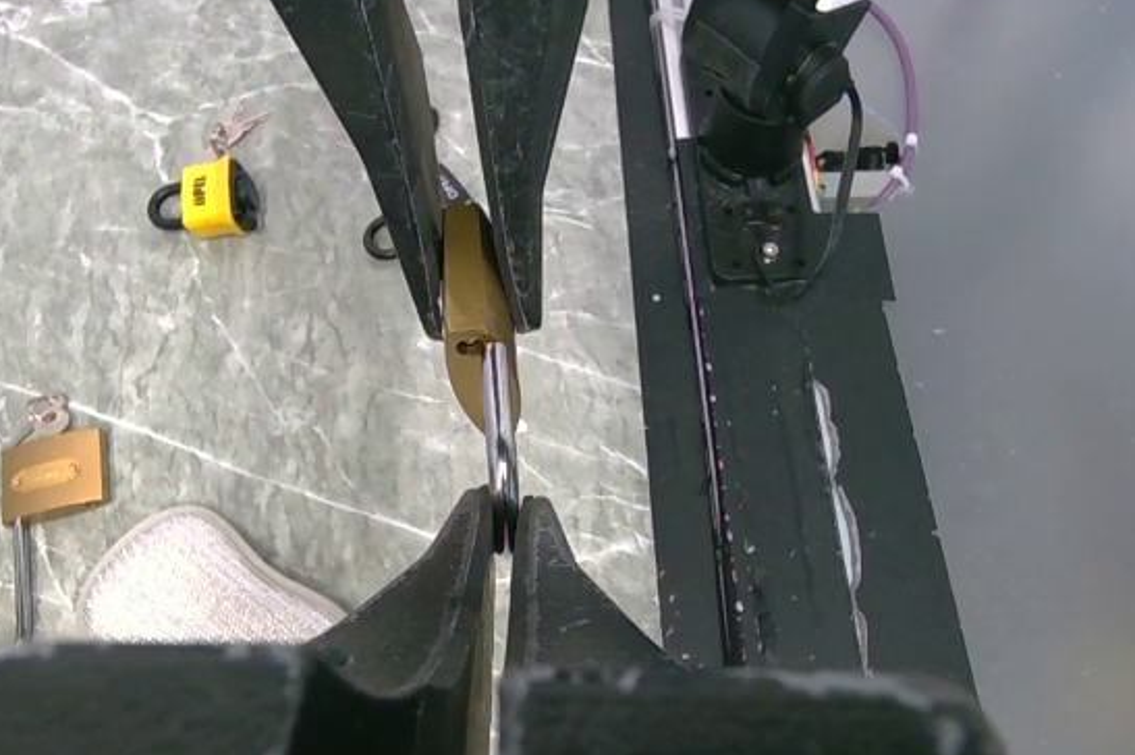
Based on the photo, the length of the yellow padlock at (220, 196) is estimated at 73 mm.
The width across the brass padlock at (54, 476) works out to 58 mm.
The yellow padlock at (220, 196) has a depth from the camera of 508 mm.
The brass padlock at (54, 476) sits 452 mm from the camera.
